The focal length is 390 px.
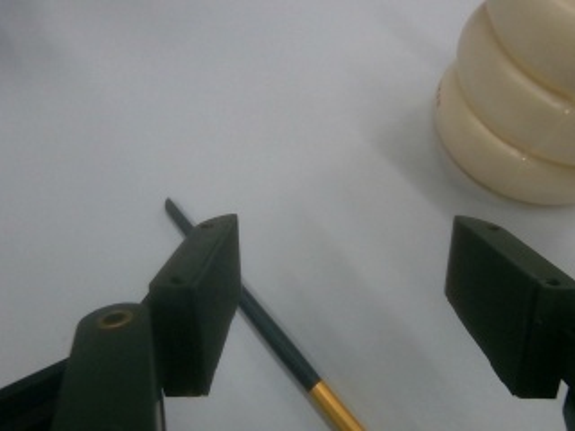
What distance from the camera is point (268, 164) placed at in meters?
0.206

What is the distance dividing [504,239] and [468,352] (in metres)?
0.096

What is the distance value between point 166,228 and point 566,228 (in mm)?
198

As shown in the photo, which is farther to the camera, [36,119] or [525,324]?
[36,119]

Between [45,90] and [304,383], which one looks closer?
[304,383]

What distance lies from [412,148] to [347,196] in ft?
0.163

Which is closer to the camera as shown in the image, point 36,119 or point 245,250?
point 245,250

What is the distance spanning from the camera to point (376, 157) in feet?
0.685

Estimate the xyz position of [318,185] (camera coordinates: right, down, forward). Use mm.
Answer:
(16, -15, 200)

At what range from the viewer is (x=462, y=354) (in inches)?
6.29

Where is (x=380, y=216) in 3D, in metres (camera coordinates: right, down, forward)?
(0.046, 0.000, 0.192)

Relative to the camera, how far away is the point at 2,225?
189 millimetres

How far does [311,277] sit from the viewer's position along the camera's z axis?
0.177m

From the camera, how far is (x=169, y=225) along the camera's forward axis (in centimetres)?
18.9

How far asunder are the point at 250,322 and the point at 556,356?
0.119 meters

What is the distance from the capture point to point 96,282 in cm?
17.6

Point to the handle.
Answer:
[243, 297]

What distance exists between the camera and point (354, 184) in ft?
0.658
